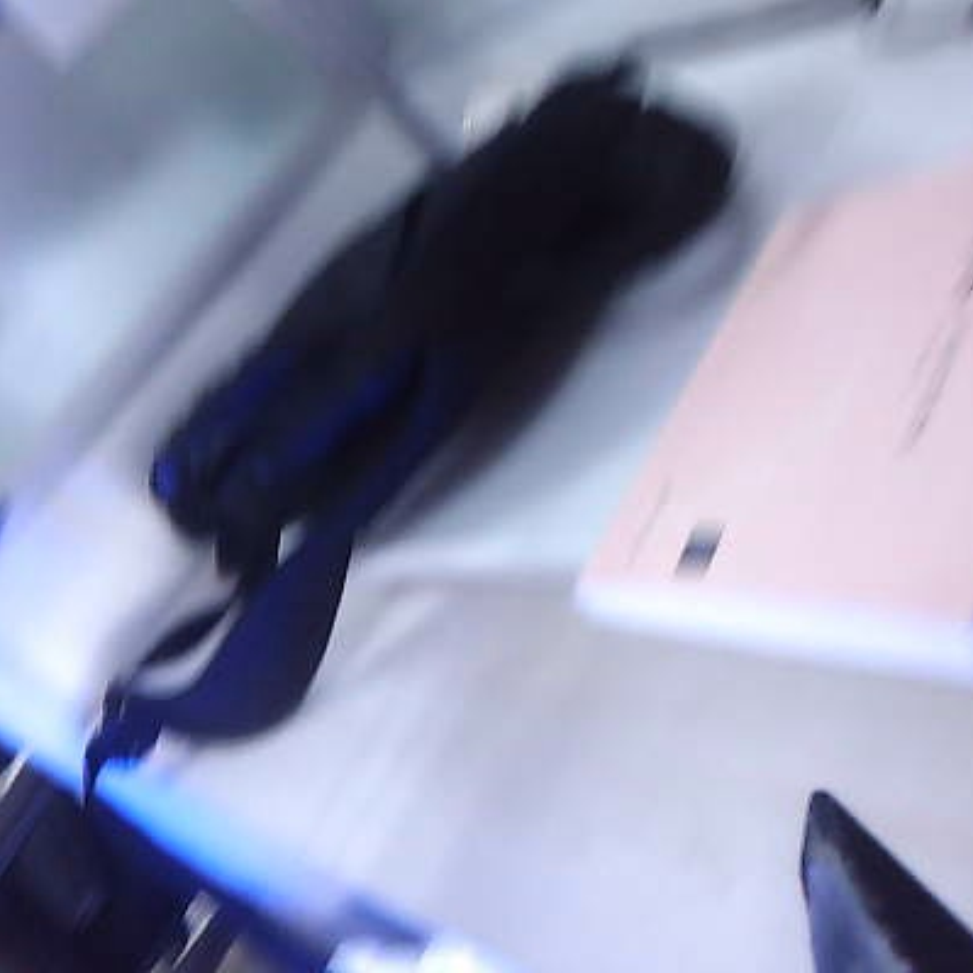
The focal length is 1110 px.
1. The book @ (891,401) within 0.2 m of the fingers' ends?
No
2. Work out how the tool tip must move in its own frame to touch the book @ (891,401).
0.145 m right, 0.121 m down and 0.261 m forward
